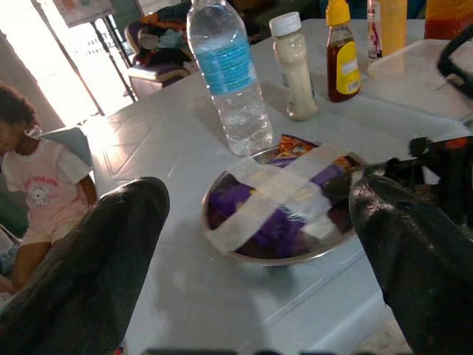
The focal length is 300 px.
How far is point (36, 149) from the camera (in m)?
1.026
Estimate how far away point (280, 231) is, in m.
0.239
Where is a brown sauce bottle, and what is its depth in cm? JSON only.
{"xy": [341, 52], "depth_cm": 42.1}
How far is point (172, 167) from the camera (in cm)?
44.7
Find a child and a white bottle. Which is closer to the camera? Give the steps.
Child: pixel (36, 193), depth ~ 102.7 cm
White bottle: pixel (294, 66), depth ~ 39.7 cm
Comparison: 39.7 < 102.7
Closer: white bottle
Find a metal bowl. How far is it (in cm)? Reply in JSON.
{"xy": [244, 248], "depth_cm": 24.0}
